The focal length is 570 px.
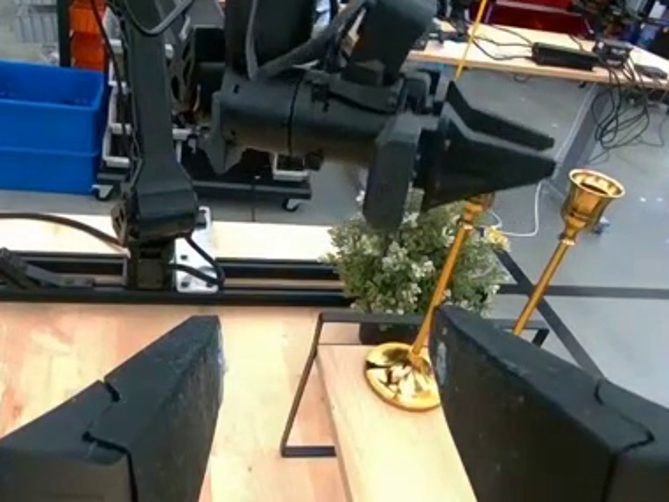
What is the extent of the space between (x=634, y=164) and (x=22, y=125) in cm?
367.8

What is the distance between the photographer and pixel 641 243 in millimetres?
3043

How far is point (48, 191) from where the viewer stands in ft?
7.219

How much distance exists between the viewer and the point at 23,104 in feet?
6.498

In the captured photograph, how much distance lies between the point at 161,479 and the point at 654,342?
8.652 feet

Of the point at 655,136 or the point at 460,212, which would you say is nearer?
the point at 460,212

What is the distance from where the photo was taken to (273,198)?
241.7 centimetres

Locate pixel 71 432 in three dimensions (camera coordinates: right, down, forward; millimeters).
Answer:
(-28, 19, 58)

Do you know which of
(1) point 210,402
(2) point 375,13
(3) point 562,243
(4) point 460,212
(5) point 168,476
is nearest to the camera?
(5) point 168,476

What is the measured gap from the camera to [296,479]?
1.767ft

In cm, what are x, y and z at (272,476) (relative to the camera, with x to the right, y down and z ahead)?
(-6.0, 21.0, 53.5)

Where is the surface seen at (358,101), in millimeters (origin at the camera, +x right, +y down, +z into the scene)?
(13, -88, 338)

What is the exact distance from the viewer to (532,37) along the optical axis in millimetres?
2747

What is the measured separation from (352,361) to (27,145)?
81.28 inches

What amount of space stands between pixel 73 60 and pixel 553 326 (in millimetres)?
2349

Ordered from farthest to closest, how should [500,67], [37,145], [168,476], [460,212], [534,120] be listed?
[534,120] > [500,67] > [37,145] > [460,212] > [168,476]

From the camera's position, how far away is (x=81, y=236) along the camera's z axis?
742mm

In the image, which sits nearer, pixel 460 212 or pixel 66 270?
pixel 460 212

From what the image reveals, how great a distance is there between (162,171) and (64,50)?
224.7 cm

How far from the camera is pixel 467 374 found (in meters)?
0.092

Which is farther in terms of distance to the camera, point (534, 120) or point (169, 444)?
point (534, 120)

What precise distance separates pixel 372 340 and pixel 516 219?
261.6 centimetres

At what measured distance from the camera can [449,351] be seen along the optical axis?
0.099m
